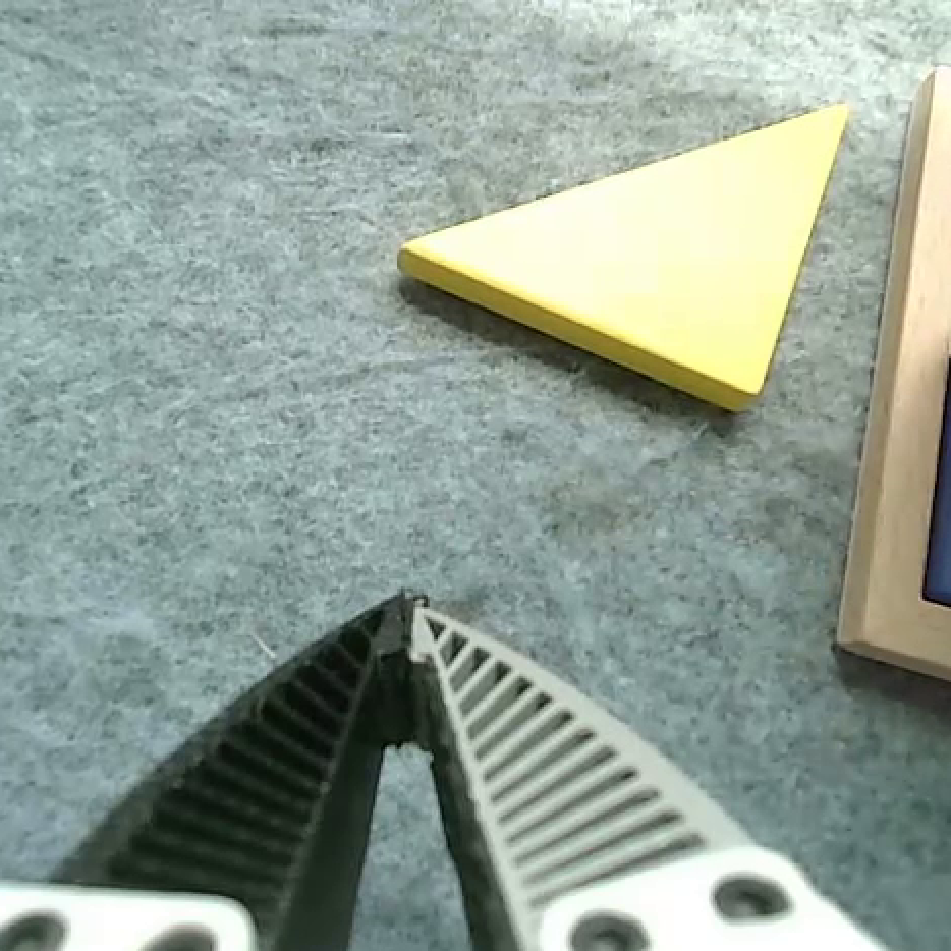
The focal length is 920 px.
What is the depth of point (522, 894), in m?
0.080
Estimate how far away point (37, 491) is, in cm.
15.1
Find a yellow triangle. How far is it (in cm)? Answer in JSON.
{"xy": [666, 253], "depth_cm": 16.6}
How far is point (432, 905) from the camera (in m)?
0.141
